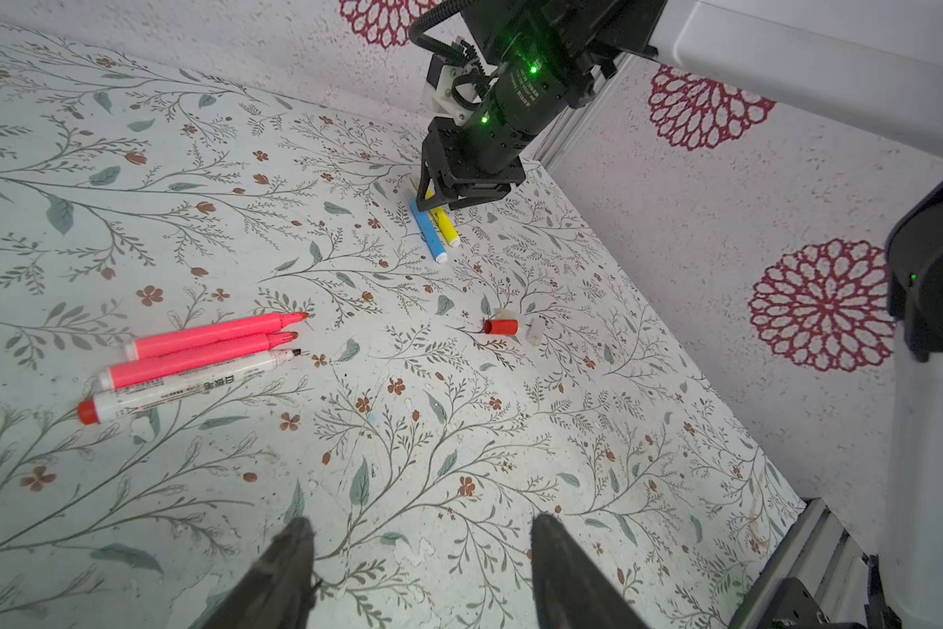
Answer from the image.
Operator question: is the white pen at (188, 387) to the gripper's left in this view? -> Yes.
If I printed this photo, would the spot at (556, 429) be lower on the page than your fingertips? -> No.
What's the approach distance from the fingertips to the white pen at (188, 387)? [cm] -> 13.6 cm.
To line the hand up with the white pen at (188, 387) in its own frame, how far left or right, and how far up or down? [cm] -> 15.0 cm left, 5.2 cm down.
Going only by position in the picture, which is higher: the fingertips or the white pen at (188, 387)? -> The white pen at (188, 387).
